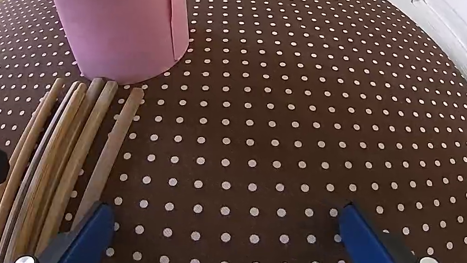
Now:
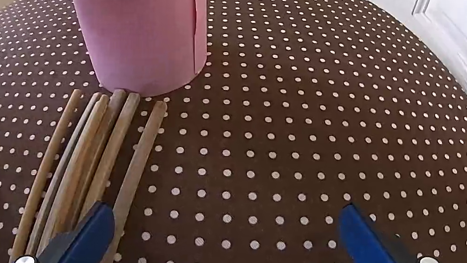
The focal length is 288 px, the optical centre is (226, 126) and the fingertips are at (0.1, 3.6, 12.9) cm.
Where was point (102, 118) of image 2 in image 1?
[79, 106]
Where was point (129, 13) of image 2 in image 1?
[104, 2]
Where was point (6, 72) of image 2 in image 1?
out of view
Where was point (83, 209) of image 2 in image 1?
[55, 197]
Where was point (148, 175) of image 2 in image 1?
[120, 163]
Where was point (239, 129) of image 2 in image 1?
[216, 116]
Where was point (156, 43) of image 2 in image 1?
[128, 29]
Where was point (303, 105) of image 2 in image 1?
[286, 90]
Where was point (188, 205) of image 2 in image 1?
[158, 194]
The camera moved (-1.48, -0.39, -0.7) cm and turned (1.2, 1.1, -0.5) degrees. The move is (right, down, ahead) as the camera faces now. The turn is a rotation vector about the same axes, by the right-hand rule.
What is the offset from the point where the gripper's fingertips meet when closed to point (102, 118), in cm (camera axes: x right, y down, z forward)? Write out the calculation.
Match in image 1: (79, 106)
Lens distortion: too large to triangulate
Depth ≈ 14.5 cm
Right of the camera ≈ -6.7 cm
Down from the camera ≈ -0.4 cm
Offset = (right, down, depth) − fingertips = (-6.7, -0.4, 14.5) − (0.1, 3.6, 12.9) = (-6.8, -4.0, 1.6) cm
Would the fingertips close on that exact spot? no
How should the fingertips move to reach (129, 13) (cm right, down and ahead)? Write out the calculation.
Match in image 1: (104, 2)
Lens distortion: too large to triangulate
Depth ≈ 12.7 cm
Right of the camera ≈ -4.8 cm
Down from the camera ≈ -5.5 cm
Offset = (right, down, depth) − fingertips = (-4.8, -5.5, 12.7) − (0.1, 3.6, 12.9) = (-4.9, -9.1, -0.2) cm
Would the fingertips close on that exact spot? no
